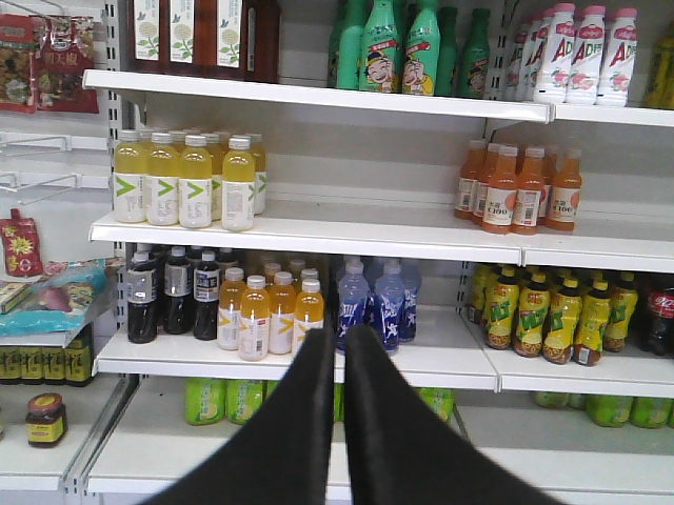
(1) How far does point [643, 114] sit from point [589, 168]? (in feet)
Solution: Approximately 1.1 ft.
(2) Let me check the distance from point [25, 40] to point [641, 400]. (in feet)
Solution: Approximately 5.8 ft.
(3) what's the real distance point [557, 276] to point [309, 377]
(in feet)
Solution: Approximately 4.2 ft.
(4) Is point [309, 377] located more distant from the camera compared to point [646, 259]?
Solution: No.
(5) Estimate the extra distance from the camera to point [557, 276] compared with point [643, 114]. (in feet)
Solution: Approximately 0.8 ft.
(6) From where this photo was taken, how far away is point [589, 168]? (in feet)
Solution: Approximately 4.4 ft.
(7) the camera and point [25, 40] more than 1.8 ft apart?
Solution: Yes.
(8) Looking at this photo, what's the depth of point [641, 400]? (in feet)
Solution: Approximately 4.5 ft.
